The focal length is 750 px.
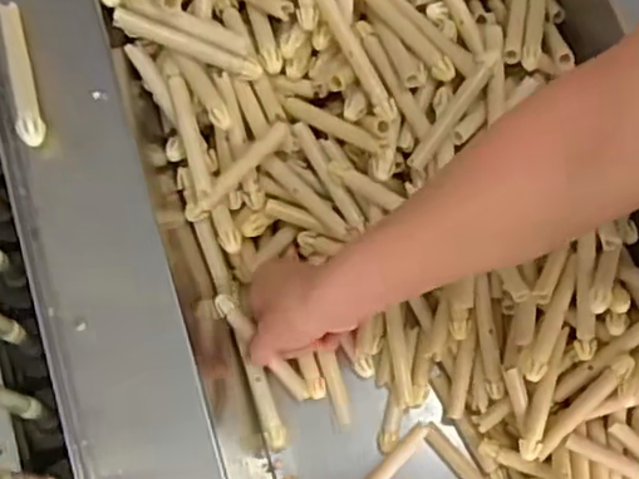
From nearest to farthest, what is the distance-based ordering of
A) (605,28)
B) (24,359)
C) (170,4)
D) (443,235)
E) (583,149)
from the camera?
(583,149)
(443,235)
(24,359)
(170,4)
(605,28)

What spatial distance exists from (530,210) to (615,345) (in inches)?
8.14

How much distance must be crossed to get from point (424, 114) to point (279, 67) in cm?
12.4

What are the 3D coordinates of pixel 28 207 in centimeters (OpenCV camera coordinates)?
(-19.3, -1.9, 54.1)

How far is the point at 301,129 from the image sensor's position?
25.24 inches

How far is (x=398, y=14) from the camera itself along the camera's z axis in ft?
2.060

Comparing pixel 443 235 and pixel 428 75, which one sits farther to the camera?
pixel 428 75

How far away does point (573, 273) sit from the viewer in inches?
22.48

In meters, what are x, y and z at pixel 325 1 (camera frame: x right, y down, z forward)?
(0.008, -0.184, 0.623)

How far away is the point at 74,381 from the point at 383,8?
37.2 cm

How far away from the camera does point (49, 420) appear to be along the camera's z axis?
1.655ft

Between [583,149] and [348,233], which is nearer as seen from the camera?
[583,149]

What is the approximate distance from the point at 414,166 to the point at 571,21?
8.05 inches

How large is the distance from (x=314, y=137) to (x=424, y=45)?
115 millimetres

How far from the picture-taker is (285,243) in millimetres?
661

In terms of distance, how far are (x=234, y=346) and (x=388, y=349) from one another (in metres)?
0.132

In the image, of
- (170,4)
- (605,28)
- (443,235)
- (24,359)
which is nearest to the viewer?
(443,235)

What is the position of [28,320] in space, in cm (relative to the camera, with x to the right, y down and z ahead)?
(-20.0, 5.9, 54.7)

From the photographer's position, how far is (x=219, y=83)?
0.617 m

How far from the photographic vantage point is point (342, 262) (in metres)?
0.509

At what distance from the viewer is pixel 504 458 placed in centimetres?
58.4

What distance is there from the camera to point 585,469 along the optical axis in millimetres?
557

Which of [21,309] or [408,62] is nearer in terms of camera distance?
[21,309]
